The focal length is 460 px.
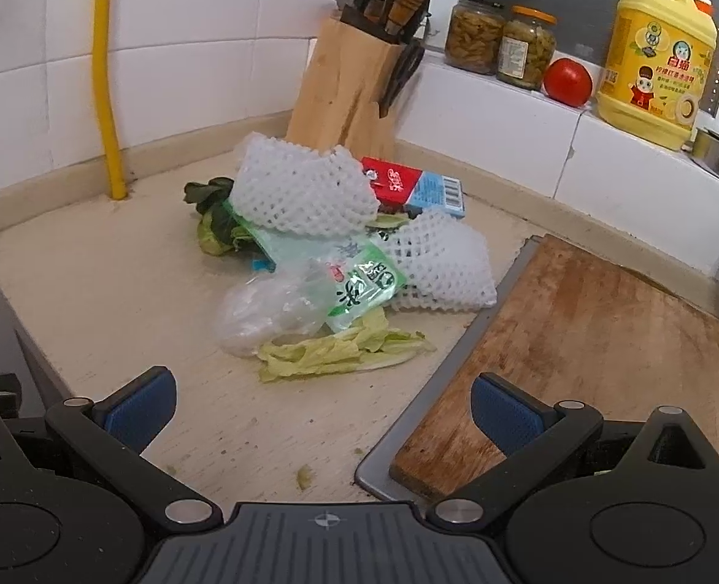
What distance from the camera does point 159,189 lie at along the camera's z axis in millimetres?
502

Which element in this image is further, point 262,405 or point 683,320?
point 683,320

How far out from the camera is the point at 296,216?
0.346 m

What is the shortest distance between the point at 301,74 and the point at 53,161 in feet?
1.416

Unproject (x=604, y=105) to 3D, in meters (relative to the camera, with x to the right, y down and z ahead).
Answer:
(0.319, -0.233, 0.494)

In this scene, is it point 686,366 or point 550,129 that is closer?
point 686,366

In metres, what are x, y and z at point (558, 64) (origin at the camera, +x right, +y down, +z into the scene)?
(0.272, -0.300, 0.520)

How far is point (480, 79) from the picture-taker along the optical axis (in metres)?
0.566

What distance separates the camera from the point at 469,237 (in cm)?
39.6

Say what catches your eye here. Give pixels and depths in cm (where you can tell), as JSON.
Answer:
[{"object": "knife block", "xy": [353, 95], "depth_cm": 56.0}, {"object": "yellow pipe", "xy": [102, 40], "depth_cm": 38.0}, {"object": "crumpled clear bag", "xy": [261, 316]}, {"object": "green-printed plastic bag", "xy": [359, 285], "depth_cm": 34.1}, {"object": "tomato", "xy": [567, 81], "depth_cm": 51.4}, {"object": "beige counter", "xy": [101, 285], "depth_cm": 34.7}]

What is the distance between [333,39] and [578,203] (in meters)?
0.391

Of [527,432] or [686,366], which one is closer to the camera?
[527,432]

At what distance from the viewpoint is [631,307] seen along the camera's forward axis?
0.418 m

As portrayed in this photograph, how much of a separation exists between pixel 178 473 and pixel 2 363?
40.9cm

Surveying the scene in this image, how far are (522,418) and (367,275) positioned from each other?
246mm

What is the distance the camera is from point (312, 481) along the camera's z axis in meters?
0.248

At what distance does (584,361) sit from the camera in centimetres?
33.9

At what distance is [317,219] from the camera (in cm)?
34.4
